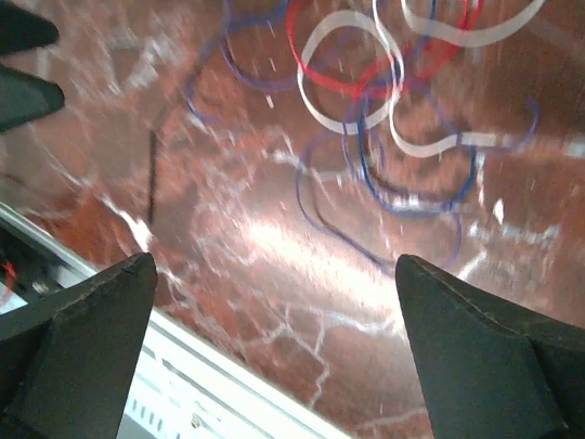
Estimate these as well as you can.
Find the depth of the spot at (472, 108). Reply in plain English.
Answer:
23.9 cm from the camera.
Find the depth of the spot at (523, 276). Reply in plain English.
Answer:
24.5 cm from the camera.
Find the depth of the spot at (516, 186). Reply in plain English.
Answer:
23.7 cm from the camera.
Find the depth of the spot at (512, 352). Reply in plain English.
Answer:
7.6 cm from the camera.
